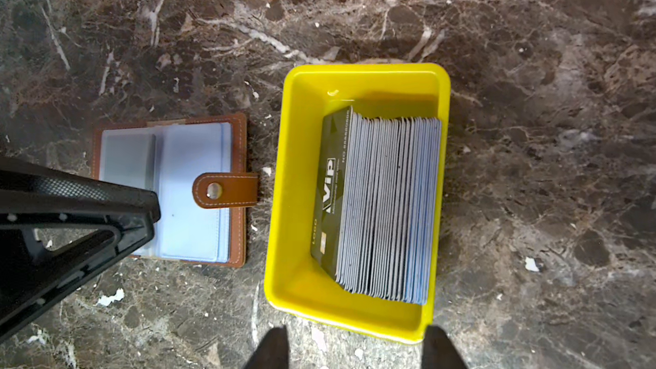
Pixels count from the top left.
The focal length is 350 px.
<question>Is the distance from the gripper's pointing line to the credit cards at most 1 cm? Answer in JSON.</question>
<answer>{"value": false}</answer>
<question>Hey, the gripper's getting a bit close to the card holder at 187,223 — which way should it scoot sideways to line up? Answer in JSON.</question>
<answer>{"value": "left"}</answer>
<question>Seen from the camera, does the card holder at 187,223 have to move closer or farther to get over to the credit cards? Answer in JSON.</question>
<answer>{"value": "closer"}</answer>
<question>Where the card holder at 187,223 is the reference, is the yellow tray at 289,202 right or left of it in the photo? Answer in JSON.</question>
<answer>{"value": "right"}</answer>
